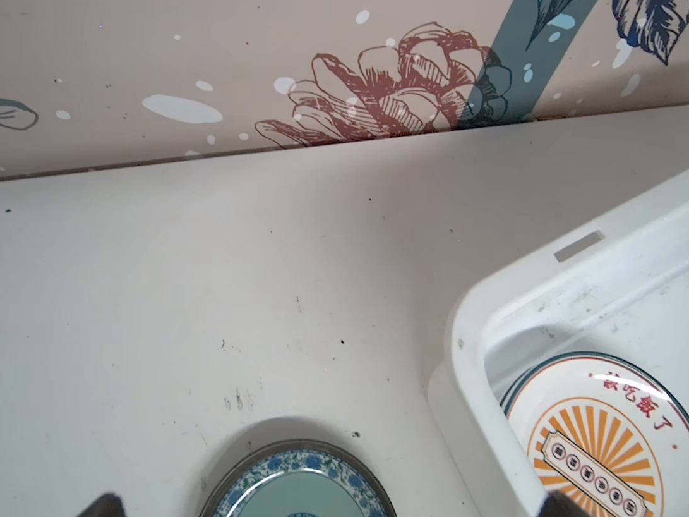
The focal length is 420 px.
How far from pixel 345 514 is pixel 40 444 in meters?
0.23

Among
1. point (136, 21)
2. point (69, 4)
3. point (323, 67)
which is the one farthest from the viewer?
point (323, 67)

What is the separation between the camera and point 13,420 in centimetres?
31.0

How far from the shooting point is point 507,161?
1.503 ft

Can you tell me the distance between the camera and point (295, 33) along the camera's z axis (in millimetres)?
334

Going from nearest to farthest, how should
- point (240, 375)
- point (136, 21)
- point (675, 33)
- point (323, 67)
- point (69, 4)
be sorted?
point (69, 4)
point (136, 21)
point (240, 375)
point (323, 67)
point (675, 33)

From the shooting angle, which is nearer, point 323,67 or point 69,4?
point 69,4

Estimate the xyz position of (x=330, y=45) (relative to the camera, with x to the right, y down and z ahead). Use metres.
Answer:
(-0.012, -0.162, 0.352)

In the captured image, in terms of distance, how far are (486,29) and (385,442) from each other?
1.111 feet

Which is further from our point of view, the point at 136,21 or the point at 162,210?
the point at 162,210

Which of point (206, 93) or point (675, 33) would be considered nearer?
point (206, 93)

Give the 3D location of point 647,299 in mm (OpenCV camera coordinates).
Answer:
(290, 37, 419)

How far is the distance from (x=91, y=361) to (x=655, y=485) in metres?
0.46

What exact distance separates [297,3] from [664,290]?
0.42 m

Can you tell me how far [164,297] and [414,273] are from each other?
22.3 cm

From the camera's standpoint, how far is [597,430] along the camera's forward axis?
35.1 centimetres

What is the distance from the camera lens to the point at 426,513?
329 millimetres

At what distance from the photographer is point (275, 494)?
0.32m

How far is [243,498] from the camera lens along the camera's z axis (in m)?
0.31

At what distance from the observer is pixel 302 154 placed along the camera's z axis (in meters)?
0.43

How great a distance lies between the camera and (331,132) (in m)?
0.44

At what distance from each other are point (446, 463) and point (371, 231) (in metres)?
0.20

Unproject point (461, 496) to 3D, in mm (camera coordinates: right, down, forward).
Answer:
(92, 177, 338)
